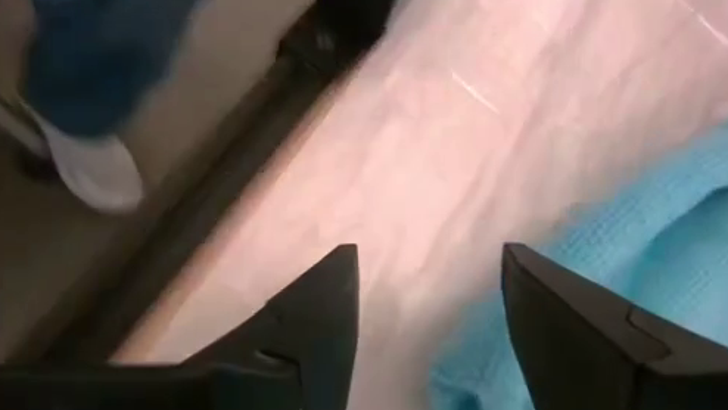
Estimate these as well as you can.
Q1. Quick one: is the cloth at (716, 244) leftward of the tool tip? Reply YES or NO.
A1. NO

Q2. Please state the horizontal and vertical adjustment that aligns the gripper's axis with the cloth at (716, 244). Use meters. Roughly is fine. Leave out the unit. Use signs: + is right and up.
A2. [0.12, -0.03]

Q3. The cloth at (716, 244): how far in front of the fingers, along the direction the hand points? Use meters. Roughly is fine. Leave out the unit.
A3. 0.07

